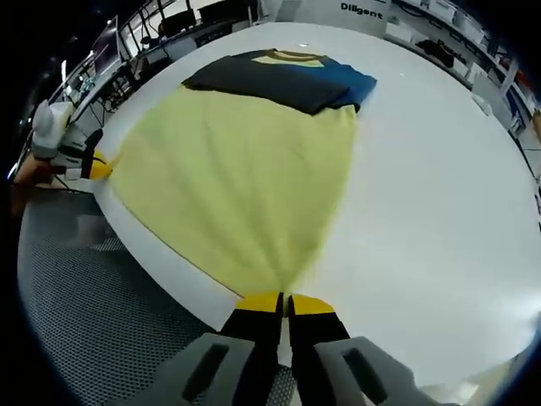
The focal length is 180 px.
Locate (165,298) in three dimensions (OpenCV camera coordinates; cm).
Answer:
(-10.6, 7.9, 12.5)

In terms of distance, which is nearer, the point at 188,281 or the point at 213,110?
the point at 188,281

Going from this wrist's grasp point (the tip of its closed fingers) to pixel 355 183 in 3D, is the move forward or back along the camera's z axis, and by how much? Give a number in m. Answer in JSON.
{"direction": "forward", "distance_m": 0.025}

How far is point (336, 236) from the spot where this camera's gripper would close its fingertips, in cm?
5.0

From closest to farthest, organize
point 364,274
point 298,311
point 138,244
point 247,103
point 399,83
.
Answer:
point 298,311 → point 364,274 → point 138,244 → point 247,103 → point 399,83

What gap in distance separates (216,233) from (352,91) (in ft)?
0.841

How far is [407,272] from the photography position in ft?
0.392

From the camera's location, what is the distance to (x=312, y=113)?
0.189 metres

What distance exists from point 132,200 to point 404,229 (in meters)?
0.302

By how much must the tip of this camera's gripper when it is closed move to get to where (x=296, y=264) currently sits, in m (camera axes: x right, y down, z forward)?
(0.001, -0.016, 0.003)

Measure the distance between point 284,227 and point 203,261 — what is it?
0.075m

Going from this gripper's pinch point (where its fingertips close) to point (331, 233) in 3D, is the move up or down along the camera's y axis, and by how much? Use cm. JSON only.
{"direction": "up", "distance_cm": 3.9}

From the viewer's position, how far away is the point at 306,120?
18.5 cm

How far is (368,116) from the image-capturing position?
18.9 centimetres

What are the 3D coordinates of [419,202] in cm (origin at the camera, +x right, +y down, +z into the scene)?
(14.2, -1.0, 14.2)

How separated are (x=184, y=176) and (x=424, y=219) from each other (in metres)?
0.252

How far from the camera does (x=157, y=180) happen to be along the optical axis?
17.1cm

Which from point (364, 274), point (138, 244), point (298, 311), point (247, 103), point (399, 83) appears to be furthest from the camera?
point (399, 83)

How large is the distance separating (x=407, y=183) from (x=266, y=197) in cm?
14.6

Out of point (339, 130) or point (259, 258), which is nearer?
point (259, 258)

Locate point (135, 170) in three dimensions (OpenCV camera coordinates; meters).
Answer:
(-0.202, -0.058, 0.183)

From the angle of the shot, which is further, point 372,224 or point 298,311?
point 372,224

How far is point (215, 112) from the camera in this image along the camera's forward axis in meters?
0.204

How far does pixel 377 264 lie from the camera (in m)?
0.126

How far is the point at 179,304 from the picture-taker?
12.4cm

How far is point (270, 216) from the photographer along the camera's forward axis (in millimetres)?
145

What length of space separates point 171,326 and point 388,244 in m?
0.206
